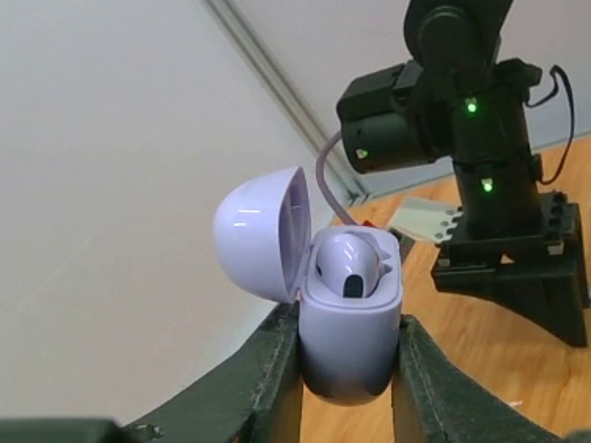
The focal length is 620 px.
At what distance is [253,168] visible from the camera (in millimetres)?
932

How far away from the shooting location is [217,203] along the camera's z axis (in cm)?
87.6

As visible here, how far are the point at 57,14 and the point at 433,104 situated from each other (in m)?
0.544

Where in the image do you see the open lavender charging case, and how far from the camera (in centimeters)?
[348, 325], 11.2 centimeters

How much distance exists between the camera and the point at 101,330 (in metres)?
0.726

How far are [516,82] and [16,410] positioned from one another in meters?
0.579

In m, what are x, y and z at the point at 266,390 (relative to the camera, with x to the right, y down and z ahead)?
(-0.004, 0.026, 0.093)

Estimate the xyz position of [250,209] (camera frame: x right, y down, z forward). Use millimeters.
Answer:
(-8, -2, 120)

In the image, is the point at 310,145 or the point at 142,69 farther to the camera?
the point at 310,145

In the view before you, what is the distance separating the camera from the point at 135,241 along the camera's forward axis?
779mm

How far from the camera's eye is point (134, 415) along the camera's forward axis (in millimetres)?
730

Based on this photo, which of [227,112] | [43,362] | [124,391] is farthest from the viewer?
[227,112]

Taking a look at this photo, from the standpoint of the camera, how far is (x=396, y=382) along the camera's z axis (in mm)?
116

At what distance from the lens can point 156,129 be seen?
833mm

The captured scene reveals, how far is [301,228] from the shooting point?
133mm

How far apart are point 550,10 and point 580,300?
1.431 feet

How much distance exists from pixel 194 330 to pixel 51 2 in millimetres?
437

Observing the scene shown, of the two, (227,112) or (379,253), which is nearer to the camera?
(379,253)
